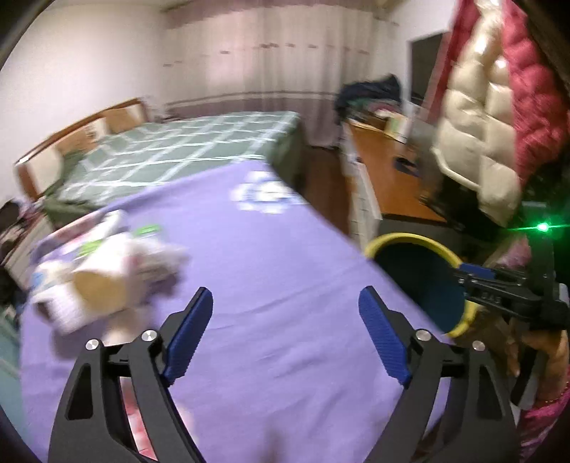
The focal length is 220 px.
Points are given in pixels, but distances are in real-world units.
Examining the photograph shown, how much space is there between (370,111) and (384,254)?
184.2cm

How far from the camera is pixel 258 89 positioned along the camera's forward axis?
8.008ft

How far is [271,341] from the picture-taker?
0.662ft

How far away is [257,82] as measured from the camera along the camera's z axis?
2.38 m

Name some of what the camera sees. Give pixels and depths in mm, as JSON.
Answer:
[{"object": "green checked cover", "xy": [185, 150], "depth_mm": 1217}, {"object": "purple floral cloth", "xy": [271, 256], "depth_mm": 292}, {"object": "yellow-rimmed dark bin", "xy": [417, 274], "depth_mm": 400}]

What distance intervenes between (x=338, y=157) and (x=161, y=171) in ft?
7.30

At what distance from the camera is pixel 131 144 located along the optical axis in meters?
1.61

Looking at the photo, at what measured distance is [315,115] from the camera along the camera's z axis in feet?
8.28

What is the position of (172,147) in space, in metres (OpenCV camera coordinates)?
(-0.774, -0.613, 1.312)

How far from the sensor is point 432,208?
67.1 cm

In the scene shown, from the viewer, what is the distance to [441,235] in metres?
0.66

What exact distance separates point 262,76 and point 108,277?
302.8cm

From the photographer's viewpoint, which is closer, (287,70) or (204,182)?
(204,182)

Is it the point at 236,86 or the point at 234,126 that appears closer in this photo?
the point at 234,126

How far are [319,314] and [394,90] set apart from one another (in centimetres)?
233.6

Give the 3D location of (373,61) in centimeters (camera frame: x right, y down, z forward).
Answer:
(118.6, -226.8, 200.5)

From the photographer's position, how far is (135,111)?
202.0 cm

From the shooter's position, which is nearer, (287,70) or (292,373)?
(292,373)
